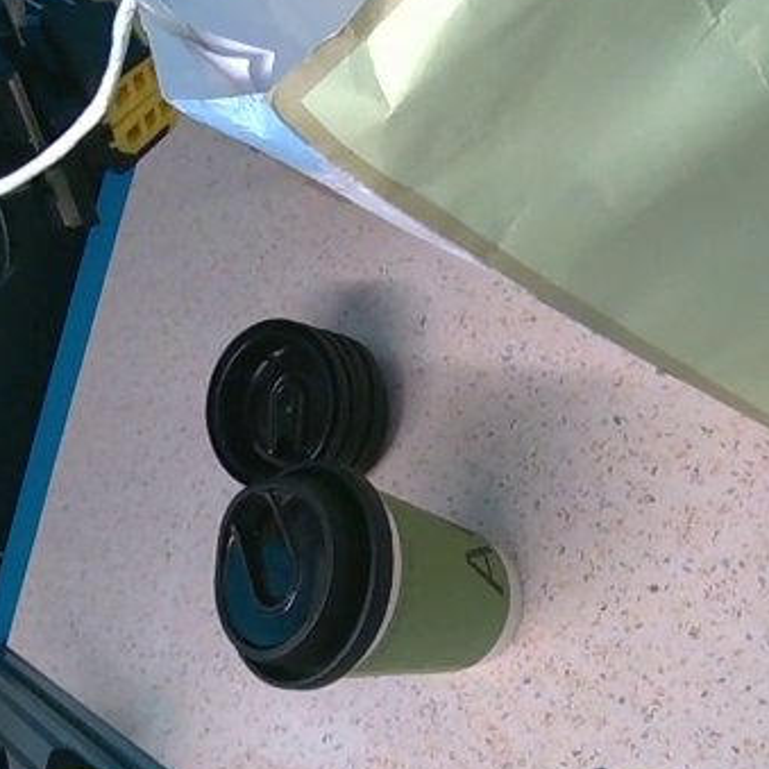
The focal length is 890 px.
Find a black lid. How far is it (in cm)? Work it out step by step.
Position in the image: (305, 552)
Opposite edges: (305, 466), (305, 688)
Size in pixels = 688 - 466 = 222 px
Actual size: about 8.4 cm
Depth = focal length * actual size / size in pixels = 890 * 8.4 / 222 = 33.7 cm
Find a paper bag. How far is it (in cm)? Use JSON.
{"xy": [763, 150], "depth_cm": 15.9}
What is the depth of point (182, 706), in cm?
56.4
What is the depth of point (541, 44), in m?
0.131
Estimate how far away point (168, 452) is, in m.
0.637
